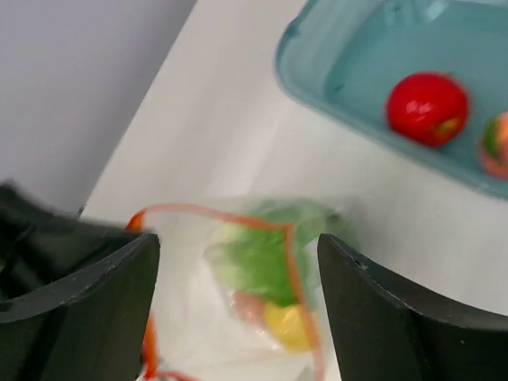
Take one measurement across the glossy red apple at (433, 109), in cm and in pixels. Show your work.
Actual size ~ 7.9 cm
Edge pixels: (392, 89), (464, 125)
Size in the image = sqrt((464 - 392)**2 + (125 - 89)**2) = 80 px
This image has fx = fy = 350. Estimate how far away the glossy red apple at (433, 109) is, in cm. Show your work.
Depth = focal length * actual size / size in the image = 350 * 7.9 / 80 = 34.6 cm
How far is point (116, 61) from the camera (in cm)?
72.1
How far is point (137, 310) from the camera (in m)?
0.12
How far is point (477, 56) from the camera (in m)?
0.40
